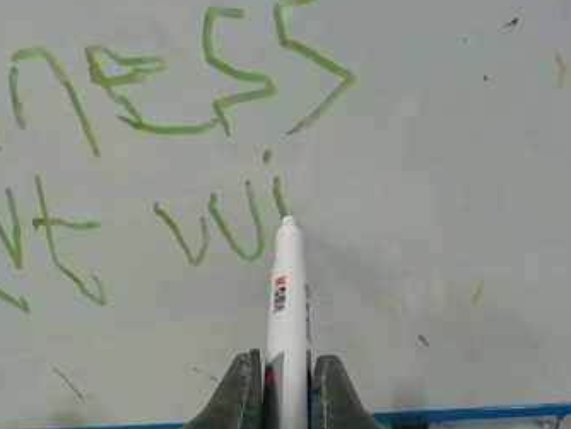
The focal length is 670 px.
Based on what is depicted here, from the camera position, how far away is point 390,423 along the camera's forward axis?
258 millimetres

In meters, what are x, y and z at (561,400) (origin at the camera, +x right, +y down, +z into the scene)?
(0.106, 0.071, 0.245)

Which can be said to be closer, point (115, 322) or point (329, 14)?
point (329, 14)

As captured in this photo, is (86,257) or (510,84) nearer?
(510,84)

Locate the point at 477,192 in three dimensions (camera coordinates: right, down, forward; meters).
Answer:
(0.059, -0.007, 0.203)

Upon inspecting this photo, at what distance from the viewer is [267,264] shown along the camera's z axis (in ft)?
0.745

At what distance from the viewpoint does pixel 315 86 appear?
0.192 meters

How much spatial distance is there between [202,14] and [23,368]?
15.7 centimetres

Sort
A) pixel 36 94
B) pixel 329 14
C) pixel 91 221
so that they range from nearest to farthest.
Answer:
pixel 329 14 → pixel 36 94 → pixel 91 221

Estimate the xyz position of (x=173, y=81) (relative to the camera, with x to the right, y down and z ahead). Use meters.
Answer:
(-0.032, -0.038, 0.199)

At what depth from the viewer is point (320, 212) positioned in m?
0.213

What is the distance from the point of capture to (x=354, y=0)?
0.179m

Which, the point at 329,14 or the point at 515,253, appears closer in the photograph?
the point at 329,14

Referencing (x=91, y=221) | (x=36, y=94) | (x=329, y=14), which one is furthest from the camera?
(x=91, y=221)

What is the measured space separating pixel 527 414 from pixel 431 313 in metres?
0.064

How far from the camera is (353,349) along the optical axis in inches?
9.50

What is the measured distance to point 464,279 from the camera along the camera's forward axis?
0.221 m

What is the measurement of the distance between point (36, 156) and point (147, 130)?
0.121 feet

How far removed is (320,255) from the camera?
22.2 cm

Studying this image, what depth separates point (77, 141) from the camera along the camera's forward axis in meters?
0.211

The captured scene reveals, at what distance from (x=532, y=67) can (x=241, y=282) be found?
0.116m

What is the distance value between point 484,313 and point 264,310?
78mm

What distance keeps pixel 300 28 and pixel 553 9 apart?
6.6 centimetres
